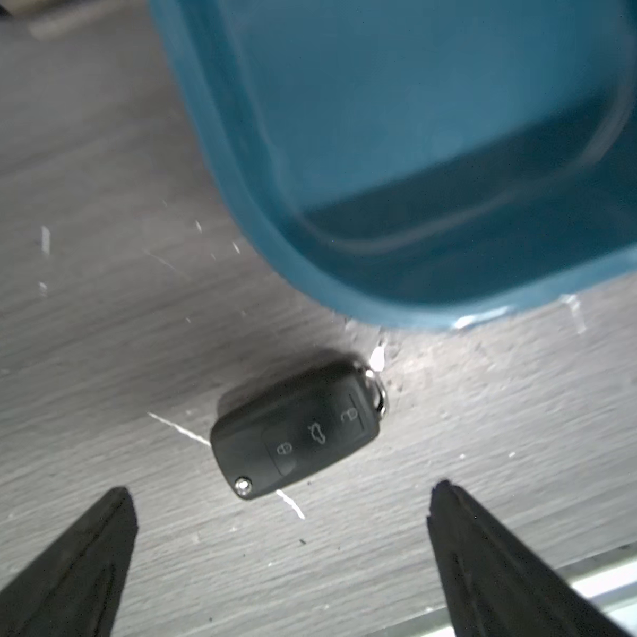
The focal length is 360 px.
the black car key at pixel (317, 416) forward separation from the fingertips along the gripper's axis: 37 mm
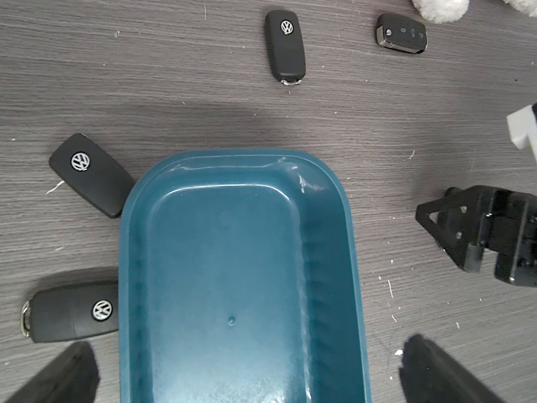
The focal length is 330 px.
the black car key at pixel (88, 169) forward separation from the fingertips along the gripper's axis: 158 mm
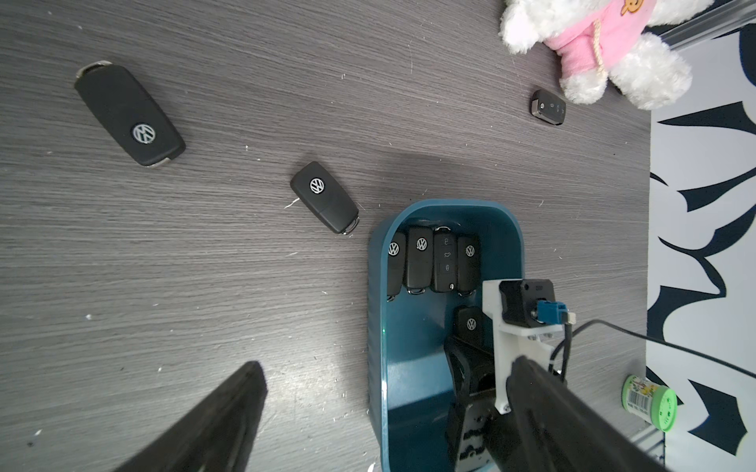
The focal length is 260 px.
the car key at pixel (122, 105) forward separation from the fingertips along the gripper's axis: 136 mm
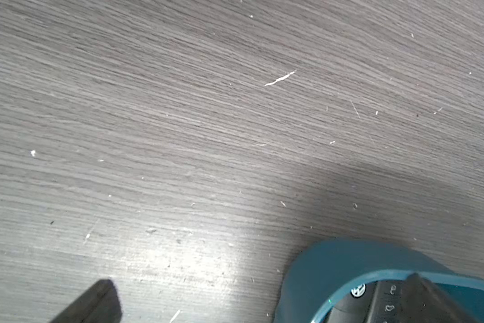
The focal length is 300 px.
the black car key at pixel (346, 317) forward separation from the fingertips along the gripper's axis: 75 mm
